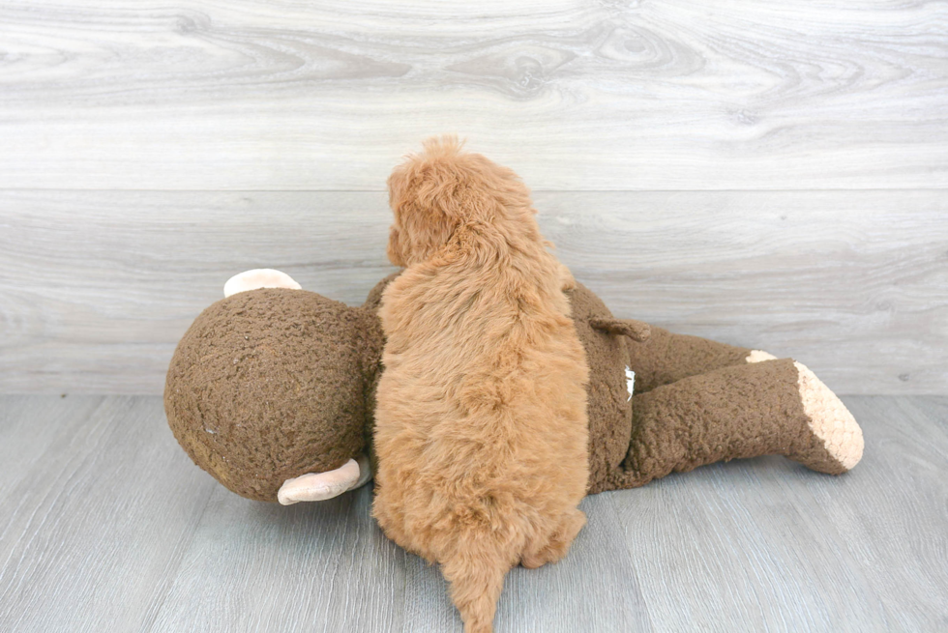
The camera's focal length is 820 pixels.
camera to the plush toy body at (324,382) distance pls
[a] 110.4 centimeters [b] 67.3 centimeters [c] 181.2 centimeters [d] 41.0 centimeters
[b] 67.3 centimeters
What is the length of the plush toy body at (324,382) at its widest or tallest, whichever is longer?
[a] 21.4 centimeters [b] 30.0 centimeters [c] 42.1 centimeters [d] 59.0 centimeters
[d] 59.0 centimeters
